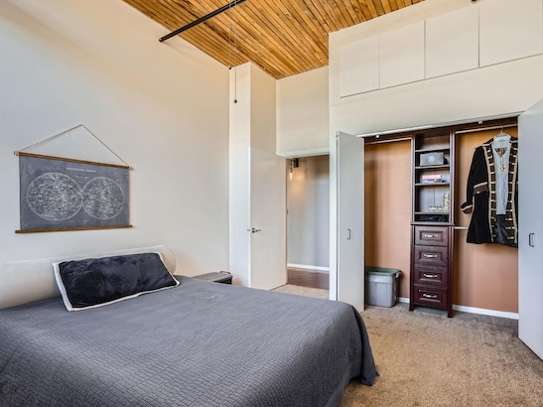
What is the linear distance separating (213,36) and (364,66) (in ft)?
6.58

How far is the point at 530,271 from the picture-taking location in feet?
8.32

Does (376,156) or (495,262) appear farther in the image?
(376,156)

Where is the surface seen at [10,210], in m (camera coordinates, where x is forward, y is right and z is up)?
(2.42, -2.10, -0.06)

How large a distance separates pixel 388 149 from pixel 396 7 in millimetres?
1703

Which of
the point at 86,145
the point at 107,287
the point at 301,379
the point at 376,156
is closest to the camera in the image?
the point at 301,379

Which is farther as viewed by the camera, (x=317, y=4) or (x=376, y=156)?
(x=376, y=156)

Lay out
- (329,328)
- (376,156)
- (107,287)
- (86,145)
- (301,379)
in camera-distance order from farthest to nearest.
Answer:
(376,156) → (86,145) → (107,287) → (329,328) → (301,379)

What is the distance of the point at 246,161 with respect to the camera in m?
4.46

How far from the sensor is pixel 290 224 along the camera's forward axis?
6.74 meters

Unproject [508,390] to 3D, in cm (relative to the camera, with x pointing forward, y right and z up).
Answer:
(199, 166, -131)

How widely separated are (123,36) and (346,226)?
10.8 feet

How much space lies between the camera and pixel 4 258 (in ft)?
7.83

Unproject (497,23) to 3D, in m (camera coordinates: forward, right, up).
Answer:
(3.03, 2.39, 1.90)

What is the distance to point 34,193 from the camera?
8.33 feet

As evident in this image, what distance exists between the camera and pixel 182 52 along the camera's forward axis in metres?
3.84

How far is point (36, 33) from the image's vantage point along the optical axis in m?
2.58

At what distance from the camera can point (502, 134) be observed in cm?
311

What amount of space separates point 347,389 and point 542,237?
2004mm

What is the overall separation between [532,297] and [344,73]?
10.7ft

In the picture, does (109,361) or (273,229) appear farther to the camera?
(273,229)

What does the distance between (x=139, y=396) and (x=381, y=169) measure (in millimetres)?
3851

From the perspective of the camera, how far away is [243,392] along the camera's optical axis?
3.75 ft
